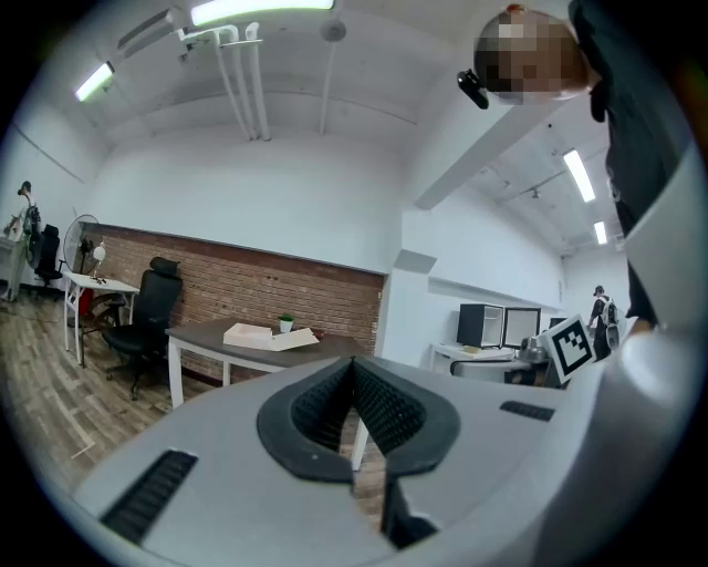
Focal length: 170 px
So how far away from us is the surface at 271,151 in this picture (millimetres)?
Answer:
1531
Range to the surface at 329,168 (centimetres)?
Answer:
164.8
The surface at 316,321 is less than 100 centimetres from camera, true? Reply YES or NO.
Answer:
NO
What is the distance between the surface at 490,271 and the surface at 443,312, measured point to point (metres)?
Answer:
1.017
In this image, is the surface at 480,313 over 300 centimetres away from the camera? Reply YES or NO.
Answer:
NO
